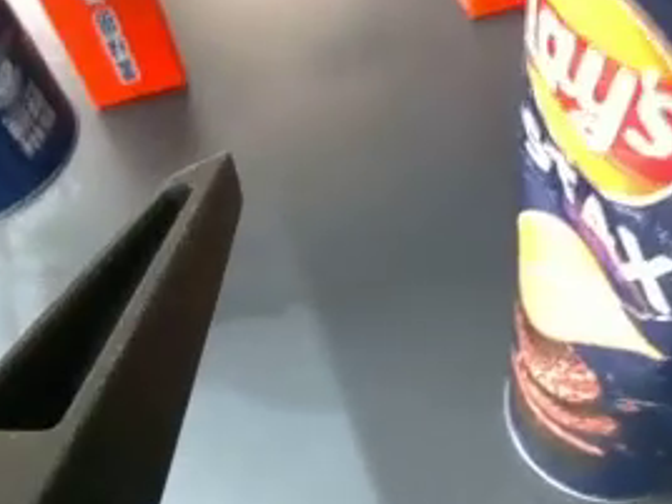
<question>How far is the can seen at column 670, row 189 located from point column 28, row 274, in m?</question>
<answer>0.261</answer>
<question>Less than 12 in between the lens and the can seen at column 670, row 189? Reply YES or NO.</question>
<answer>YES.</answer>
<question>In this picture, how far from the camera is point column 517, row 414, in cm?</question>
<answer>26.1</answer>
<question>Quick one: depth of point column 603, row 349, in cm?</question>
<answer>19.0</answer>
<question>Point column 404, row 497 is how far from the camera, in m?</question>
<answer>0.265</answer>
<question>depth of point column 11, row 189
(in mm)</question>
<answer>252</answer>
